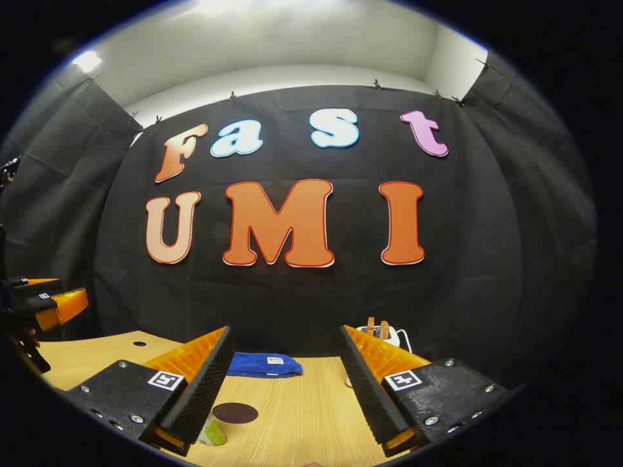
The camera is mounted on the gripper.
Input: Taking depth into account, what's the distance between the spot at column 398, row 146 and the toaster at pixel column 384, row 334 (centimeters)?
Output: 76.6
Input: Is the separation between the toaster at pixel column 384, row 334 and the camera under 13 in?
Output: nope
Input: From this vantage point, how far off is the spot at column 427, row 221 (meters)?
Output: 0.647
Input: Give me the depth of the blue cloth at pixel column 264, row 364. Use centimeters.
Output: 48.4
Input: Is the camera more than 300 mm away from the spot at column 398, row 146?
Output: yep
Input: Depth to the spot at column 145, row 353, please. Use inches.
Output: 16.9
